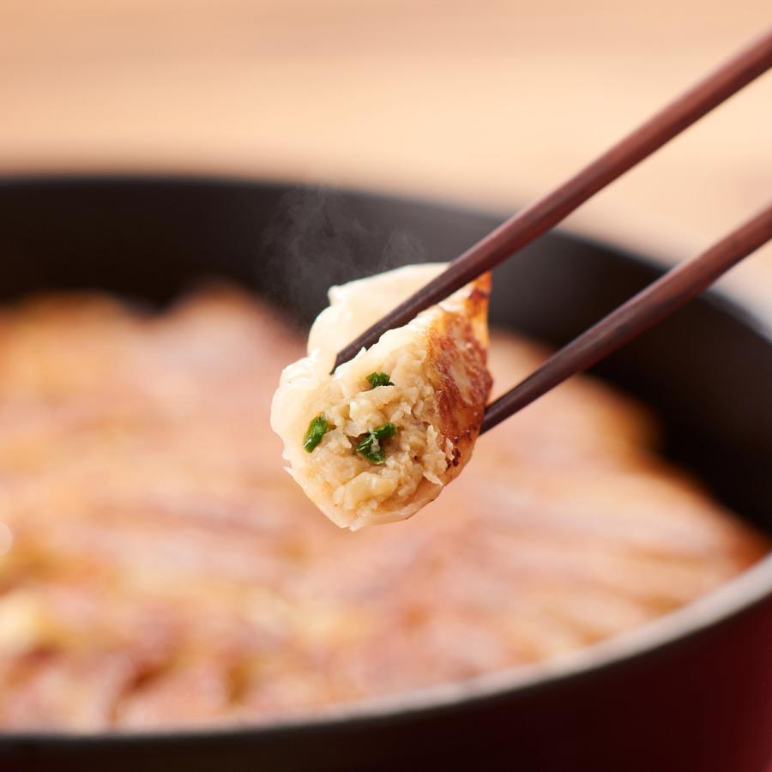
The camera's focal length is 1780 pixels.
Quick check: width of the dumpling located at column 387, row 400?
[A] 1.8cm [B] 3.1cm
B
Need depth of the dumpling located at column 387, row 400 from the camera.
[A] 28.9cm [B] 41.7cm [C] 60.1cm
A
